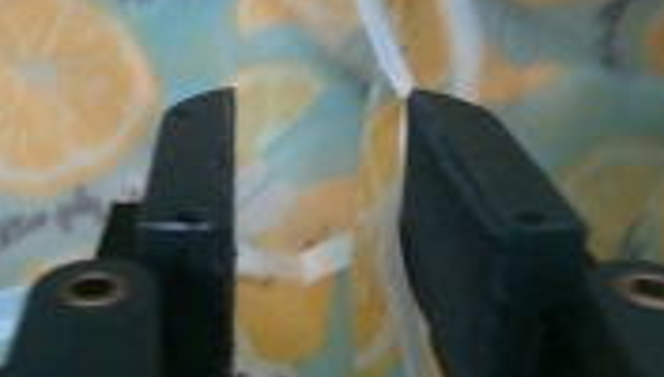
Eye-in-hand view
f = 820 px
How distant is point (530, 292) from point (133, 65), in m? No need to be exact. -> 0.13 m.
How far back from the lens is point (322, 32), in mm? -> 186 mm.
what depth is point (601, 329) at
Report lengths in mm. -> 70 mm.
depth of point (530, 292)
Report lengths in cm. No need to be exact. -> 8 cm.
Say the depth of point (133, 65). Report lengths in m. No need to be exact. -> 0.19 m.
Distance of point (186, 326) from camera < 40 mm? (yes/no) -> No.
